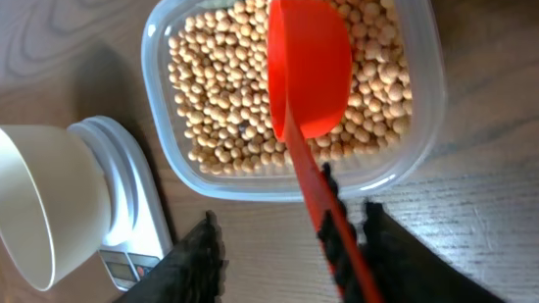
<question>Please report the distance between the fingertips and the scoop.</question>
<answer>0.070m</answer>
<question>what's the forward distance to the scale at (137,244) from the fingertips along the gripper's axis</question>
<answer>0.188m</answer>
<question>Looking at the gripper, is the scale off to its left or its right?</question>
<answer>Left</answer>
